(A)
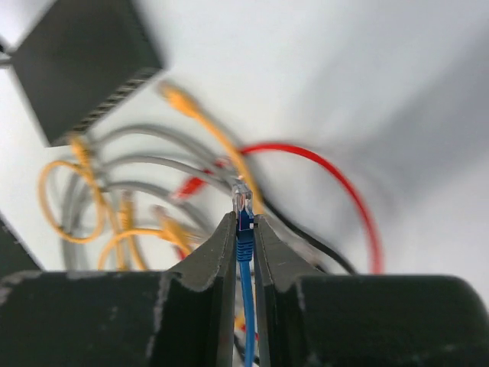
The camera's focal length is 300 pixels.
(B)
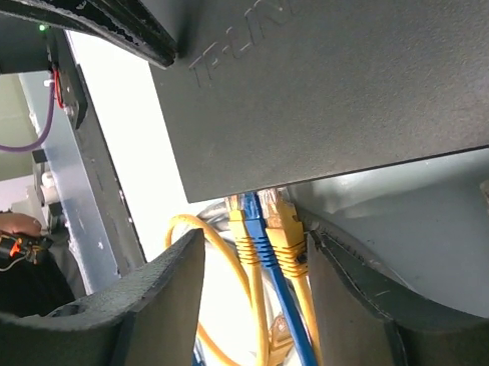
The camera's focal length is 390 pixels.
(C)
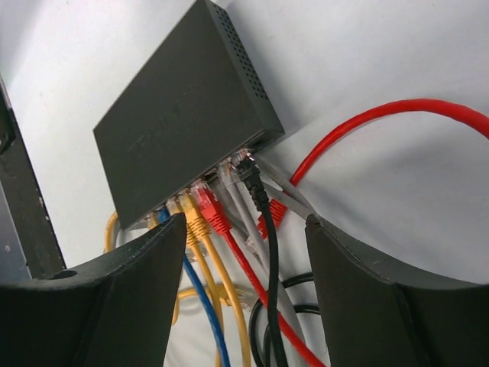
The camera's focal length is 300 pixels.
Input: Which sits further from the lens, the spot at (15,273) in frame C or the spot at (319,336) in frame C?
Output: The spot at (15,273) in frame C.
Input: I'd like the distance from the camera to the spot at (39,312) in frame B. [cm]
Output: 90.7cm.
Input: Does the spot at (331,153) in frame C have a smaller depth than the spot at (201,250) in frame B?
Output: No.
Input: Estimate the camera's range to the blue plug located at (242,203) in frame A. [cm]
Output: 13.3cm.
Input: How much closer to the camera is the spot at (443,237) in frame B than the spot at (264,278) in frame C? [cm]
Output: 10.1cm.
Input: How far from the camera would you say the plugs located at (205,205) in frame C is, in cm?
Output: 20.8cm.
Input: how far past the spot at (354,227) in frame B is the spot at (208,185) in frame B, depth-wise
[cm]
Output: 3.9cm.
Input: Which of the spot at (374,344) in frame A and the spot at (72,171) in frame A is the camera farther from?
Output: The spot at (72,171) in frame A.
